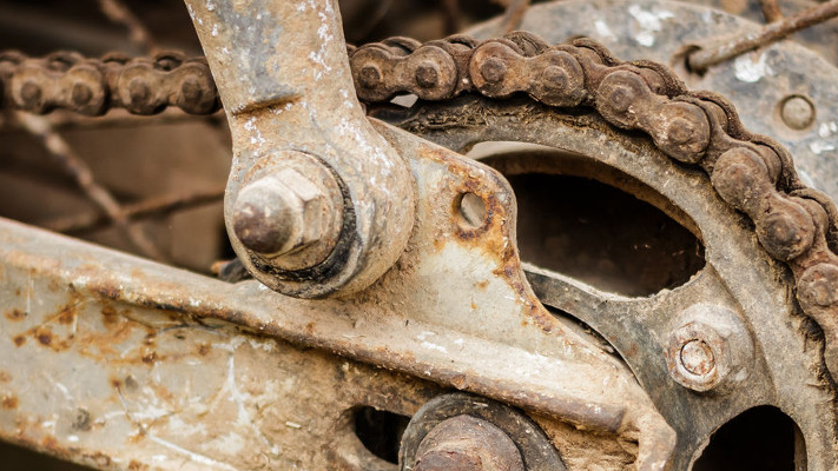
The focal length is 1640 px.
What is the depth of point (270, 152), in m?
0.26
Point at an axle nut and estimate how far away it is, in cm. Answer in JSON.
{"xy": [288, 211], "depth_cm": 24.5}
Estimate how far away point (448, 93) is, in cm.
27.3
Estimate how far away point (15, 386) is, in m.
0.30
